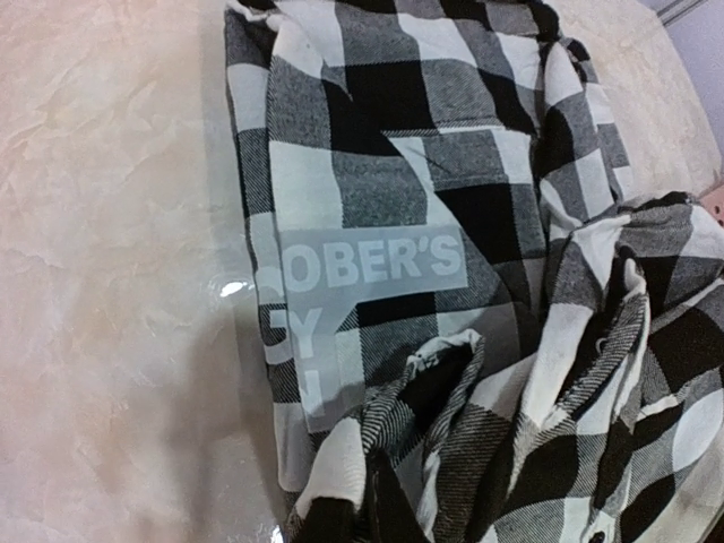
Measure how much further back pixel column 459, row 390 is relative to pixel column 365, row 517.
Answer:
It's 6.1 cm farther away.
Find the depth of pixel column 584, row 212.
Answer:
Roughly 20.6 cm from the viewpoint.
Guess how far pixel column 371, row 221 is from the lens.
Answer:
Looks like 14.4 cm.
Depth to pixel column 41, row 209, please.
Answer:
Somewhere near 12.5 cm.
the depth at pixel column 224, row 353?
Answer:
Close to 14.3 cm.
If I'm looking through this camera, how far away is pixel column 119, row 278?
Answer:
About 13.4 cm from the camera.
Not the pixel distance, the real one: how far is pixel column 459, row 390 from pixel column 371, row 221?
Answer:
The distance is about 7.0 cm.
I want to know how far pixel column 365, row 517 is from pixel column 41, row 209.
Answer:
Around 16.7 cm.
